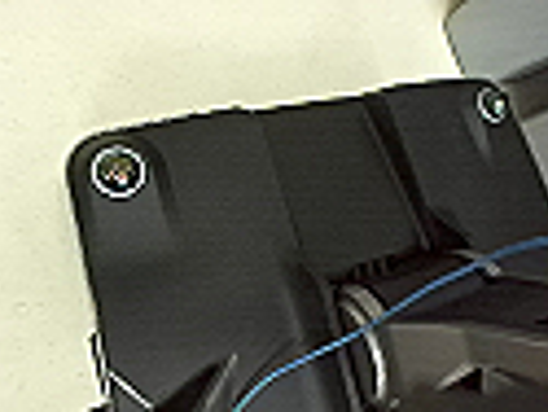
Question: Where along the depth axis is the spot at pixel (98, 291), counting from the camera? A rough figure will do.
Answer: around 405 millimeters

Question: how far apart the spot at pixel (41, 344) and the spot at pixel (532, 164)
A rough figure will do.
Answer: around 803 millimeters

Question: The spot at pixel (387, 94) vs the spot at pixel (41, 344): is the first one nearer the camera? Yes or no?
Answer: yes

